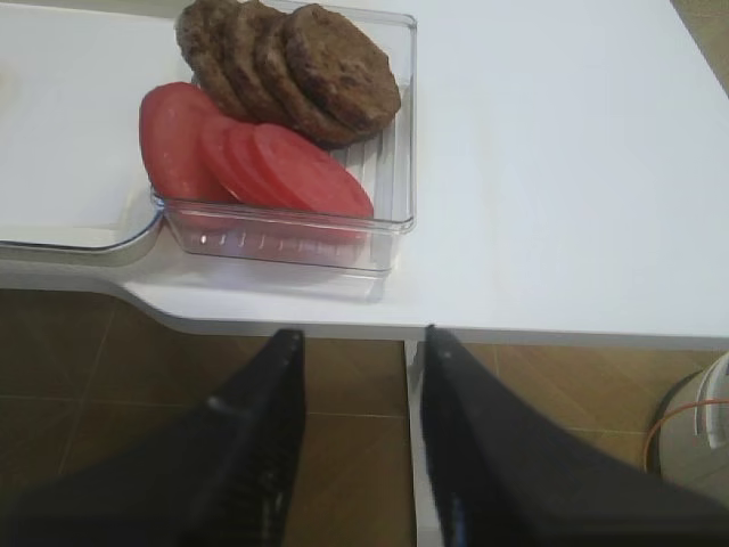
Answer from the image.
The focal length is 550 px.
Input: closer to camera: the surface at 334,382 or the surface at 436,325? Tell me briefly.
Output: I'd say the surface at 436,325.
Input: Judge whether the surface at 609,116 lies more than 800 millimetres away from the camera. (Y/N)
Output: N.
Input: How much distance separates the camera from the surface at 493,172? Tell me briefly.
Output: It's 378 millimetres away.
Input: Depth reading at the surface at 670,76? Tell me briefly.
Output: I'd say 464 millimetres.
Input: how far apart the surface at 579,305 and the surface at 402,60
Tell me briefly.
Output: Straight line: 211 millimetres.
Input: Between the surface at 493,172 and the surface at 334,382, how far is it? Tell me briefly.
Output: Around 827 millimetres.
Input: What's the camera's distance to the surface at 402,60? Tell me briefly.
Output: The depth is 402 millimetres.
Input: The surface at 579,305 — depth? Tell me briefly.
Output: The surface at 579,305 sits about 321 millimetres away.
